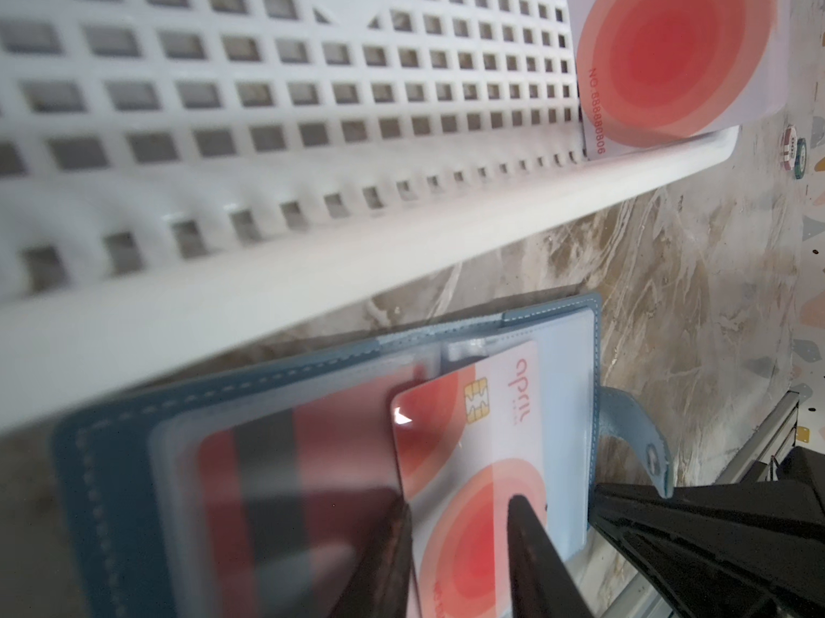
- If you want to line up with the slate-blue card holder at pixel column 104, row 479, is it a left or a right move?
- Left
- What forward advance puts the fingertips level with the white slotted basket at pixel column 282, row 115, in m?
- 0.024 metres
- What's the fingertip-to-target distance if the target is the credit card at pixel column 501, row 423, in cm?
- 3.2 centimetres
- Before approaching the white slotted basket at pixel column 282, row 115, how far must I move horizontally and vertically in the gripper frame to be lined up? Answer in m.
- Left by 0.036 metres, up by 0.088 metres
